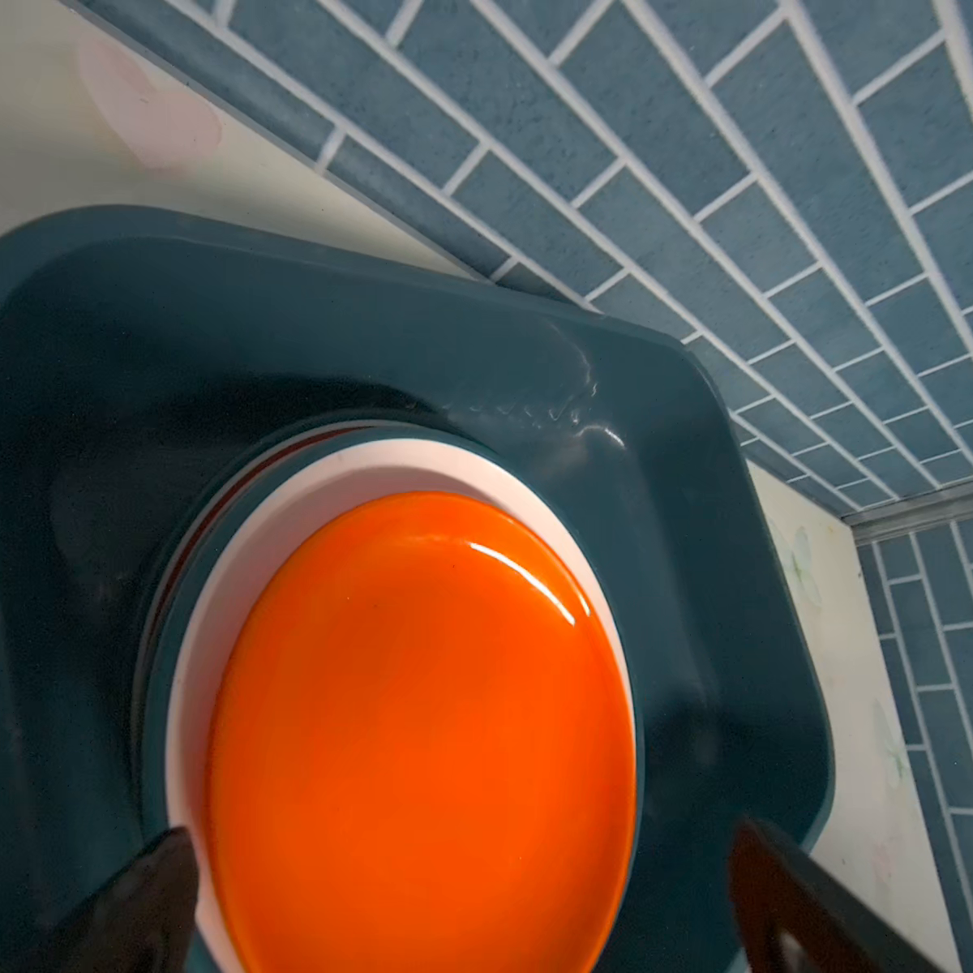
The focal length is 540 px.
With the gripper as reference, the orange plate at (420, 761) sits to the left.
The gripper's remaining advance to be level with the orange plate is 58 mm.
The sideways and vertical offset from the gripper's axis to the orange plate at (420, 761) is 11 mm left and 45 mm down.
